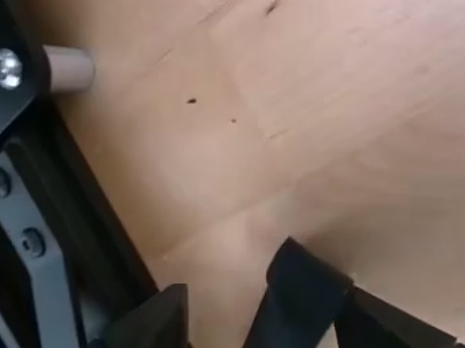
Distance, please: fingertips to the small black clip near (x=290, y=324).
10 millimetres
